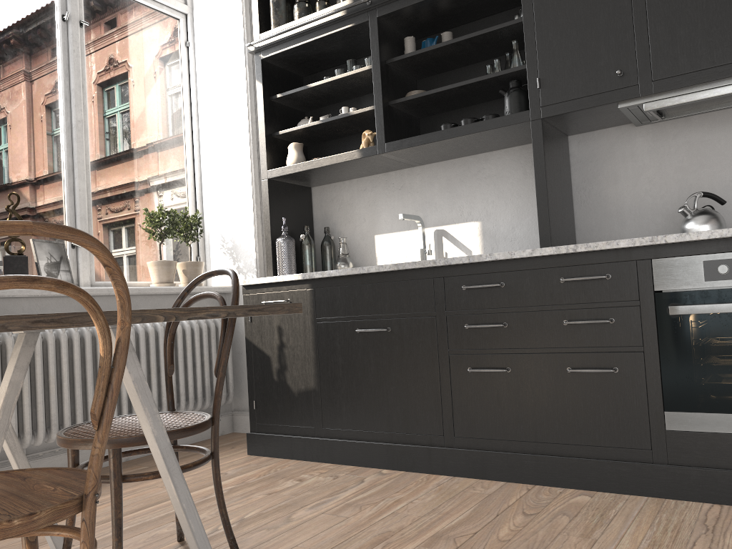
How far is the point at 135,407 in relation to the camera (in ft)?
4.99

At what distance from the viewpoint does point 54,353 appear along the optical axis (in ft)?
9.86

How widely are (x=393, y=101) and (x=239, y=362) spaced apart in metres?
1.96

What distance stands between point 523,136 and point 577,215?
0.47 m

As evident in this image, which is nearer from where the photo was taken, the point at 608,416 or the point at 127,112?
the point at 608,416

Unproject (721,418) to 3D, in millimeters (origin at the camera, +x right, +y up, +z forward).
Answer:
(1235, -481, 2202)

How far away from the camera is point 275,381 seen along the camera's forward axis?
3.34 meters

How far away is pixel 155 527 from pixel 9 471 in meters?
1.07

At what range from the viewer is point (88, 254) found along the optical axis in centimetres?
361

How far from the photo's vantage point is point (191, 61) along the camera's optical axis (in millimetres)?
4361

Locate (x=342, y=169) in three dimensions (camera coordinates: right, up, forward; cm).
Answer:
(-13, 61, 352)

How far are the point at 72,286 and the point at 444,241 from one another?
259 centimetres

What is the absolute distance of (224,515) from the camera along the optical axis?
6.33 feet

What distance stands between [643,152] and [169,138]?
2.90 metres

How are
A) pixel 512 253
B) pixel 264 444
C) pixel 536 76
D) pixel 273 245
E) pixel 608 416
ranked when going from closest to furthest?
pixel 608 416
pixel 512 253
pixel 536 76
pixel 264 444
pixel 273 245

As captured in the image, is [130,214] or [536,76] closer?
[536,76]

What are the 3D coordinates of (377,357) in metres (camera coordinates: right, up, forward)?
(0.05, -0.36, 2.99)

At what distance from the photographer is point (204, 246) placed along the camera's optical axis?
4321mm

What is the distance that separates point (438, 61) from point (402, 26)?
29 cm

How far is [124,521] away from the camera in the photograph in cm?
241

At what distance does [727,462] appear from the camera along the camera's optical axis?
2191mm

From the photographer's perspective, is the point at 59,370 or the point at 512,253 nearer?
the point at 512,253

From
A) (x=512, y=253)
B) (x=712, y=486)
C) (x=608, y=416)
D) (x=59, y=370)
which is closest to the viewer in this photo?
(x=712, y=486)
